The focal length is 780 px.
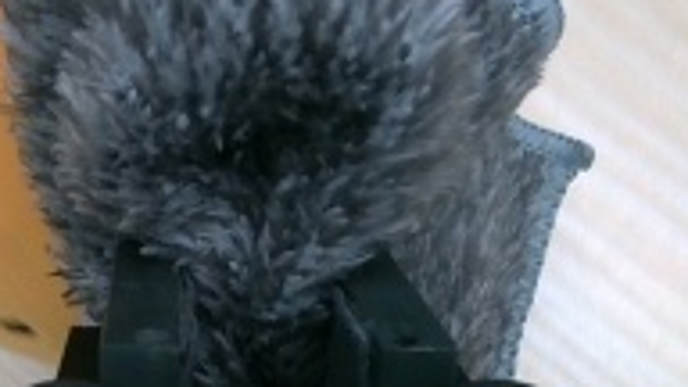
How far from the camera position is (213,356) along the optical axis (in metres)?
0.088

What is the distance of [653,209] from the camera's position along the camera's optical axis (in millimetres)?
248

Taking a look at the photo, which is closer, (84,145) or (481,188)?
(84,145)

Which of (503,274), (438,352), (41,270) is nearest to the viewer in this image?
(438,352)

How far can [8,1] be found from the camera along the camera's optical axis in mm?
79

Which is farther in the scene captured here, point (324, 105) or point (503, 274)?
point (503, 274)

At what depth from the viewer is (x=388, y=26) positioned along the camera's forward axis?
8.7 cm

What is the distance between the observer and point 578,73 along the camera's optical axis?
255 mm

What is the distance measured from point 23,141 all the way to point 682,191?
214mm

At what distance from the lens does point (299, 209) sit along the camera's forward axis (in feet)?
0.293

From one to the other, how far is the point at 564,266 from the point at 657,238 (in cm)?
3.1

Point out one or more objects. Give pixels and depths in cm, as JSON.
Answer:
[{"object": "grey fuzzy cloth", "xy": [263, 73], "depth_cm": 8.4}]

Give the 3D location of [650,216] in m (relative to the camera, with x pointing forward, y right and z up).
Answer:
(0.247, 0.086, -0.007)

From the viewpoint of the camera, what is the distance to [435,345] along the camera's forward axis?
79 mm

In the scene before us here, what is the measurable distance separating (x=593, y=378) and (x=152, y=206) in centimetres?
17.2

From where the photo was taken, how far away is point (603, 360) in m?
0.229

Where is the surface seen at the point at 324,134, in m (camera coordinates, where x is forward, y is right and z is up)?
(0.089, -0.003, 0.007)
